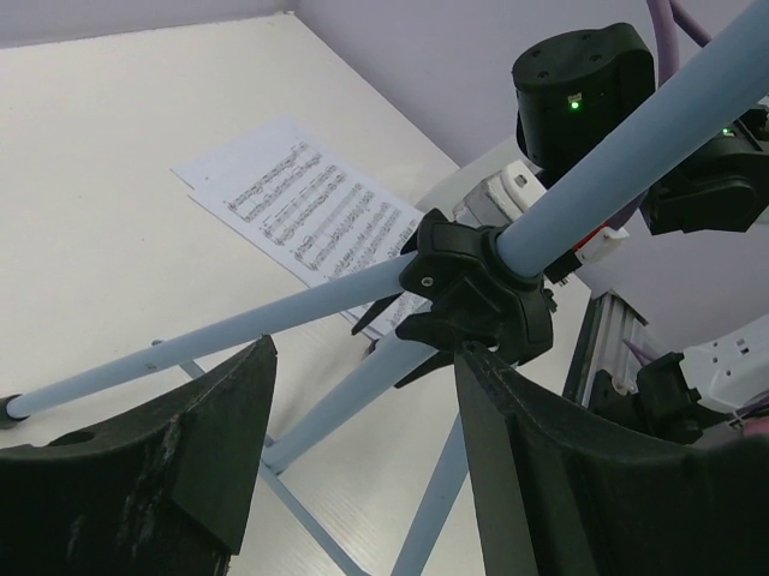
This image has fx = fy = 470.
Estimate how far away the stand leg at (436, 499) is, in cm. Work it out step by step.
Physical size ≈ 1.3 cm
Opposite edges: (425, 495), (452, 506)
Size in the image = √((452 - 425)² + (506 - 495)²) = 29 px
Depth = focal length · physical size / size in the image = 470 · 1.3 / 29 = 21.1 cm
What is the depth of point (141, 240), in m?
0.423
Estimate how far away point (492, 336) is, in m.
0.163
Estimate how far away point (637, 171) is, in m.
0.138
